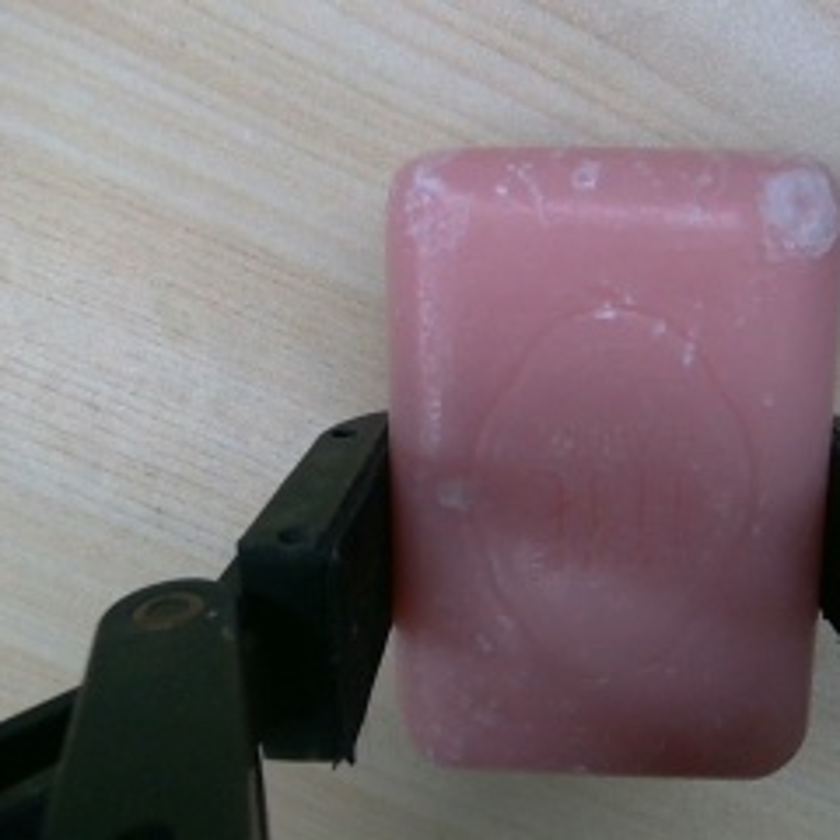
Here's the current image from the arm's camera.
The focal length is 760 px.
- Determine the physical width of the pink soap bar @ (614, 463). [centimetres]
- ~4.7 cm
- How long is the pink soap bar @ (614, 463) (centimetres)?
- ~6.8 cm
